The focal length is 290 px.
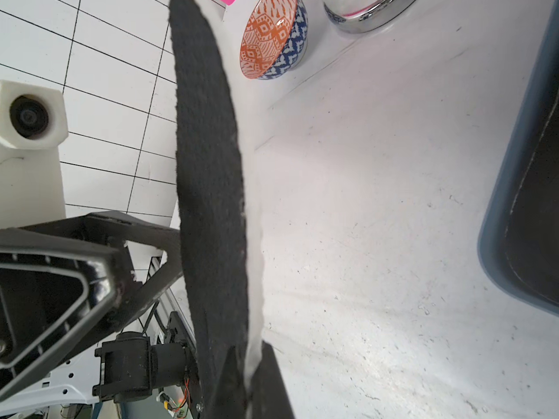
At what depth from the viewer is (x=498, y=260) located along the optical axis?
190 millimetres

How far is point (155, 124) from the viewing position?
66.2cm

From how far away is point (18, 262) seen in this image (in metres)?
0.098

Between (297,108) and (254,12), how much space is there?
0.153 m

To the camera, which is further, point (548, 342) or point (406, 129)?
point (406, 129)

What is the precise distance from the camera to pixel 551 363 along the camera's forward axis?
19.6 centimetres

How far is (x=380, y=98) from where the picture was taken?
0.996 ft

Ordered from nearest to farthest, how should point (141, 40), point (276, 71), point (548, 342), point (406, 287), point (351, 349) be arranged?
point (548, 342)
point (406, 287)
point (351, 349)
point (276, 71)
point (141, 40)

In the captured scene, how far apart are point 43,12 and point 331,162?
0.595 metres

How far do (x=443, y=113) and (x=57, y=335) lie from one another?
29.2 centimetres

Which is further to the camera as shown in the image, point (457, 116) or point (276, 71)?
point (276, 71)

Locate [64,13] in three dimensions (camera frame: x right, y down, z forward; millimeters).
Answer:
(-413, -351, 502)

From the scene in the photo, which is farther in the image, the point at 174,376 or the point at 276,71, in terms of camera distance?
the point at 174,376

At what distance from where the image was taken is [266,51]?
1.352 ft

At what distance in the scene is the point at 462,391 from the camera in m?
0.225

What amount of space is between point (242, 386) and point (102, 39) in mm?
699

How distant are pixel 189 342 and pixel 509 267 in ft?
1.565

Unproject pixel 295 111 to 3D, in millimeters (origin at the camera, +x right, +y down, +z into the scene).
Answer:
(20, -127, 399)

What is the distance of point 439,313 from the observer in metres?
0.241

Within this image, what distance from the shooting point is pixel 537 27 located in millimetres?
217

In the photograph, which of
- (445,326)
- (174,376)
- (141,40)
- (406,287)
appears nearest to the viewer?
(445,326)

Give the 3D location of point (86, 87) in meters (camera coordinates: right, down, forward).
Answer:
(-0.403, -0.238, 0.557)

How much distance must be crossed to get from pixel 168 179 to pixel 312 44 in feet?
1.601
